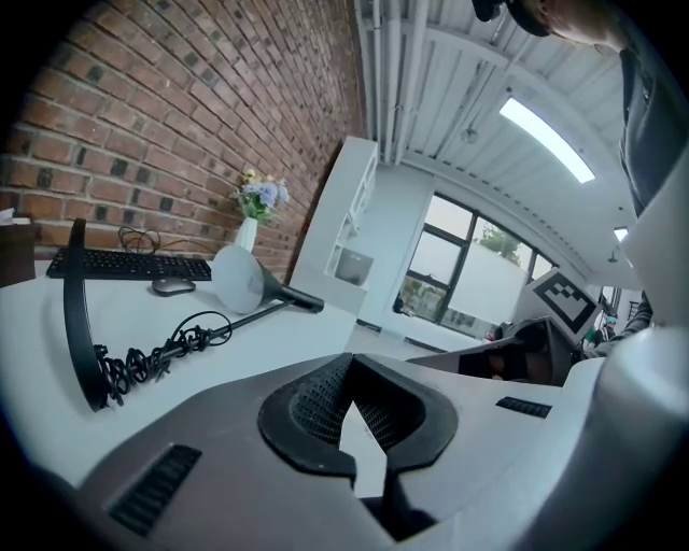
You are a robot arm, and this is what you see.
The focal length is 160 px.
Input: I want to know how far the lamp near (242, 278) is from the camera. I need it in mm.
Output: 305mm
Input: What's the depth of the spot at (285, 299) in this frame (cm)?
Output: 40.2cm
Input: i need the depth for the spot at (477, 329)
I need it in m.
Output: 2.529m
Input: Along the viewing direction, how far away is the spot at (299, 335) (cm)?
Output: 34.1cm
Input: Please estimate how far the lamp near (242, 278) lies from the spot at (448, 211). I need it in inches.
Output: 120.2in
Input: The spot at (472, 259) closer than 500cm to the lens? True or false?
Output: true
